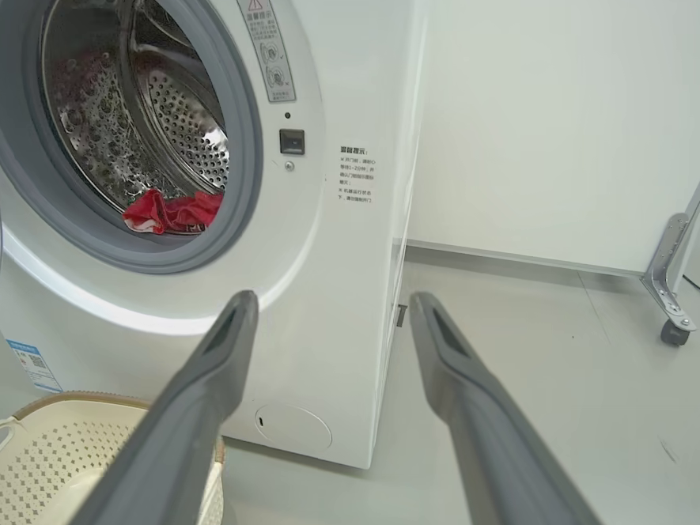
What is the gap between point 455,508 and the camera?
0.512 m

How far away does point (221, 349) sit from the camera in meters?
0.079

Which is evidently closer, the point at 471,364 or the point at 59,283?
the point at 471,364

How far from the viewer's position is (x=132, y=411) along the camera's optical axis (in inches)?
17.85

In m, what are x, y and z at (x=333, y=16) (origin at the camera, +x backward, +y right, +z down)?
(-0.258, -0.011, -0.163)

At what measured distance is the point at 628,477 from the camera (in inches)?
22.51

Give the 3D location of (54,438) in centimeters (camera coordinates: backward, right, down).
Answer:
(-45.4, -37.5, 22.4)

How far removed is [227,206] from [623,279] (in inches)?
41.38

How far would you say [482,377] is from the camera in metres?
0.077

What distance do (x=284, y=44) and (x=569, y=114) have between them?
0.704m

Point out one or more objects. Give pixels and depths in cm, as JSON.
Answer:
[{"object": "drum", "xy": [175, 117], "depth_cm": 69.8}]

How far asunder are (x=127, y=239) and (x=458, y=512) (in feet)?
1.776

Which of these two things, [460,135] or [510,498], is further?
[460,135]

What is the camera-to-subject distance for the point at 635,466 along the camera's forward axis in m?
0.586

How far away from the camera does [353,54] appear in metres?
0.268

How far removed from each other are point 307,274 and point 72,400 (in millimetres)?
354

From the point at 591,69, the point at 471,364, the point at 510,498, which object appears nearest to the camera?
the point at 510,498

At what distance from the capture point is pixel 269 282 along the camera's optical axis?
1.315 feet
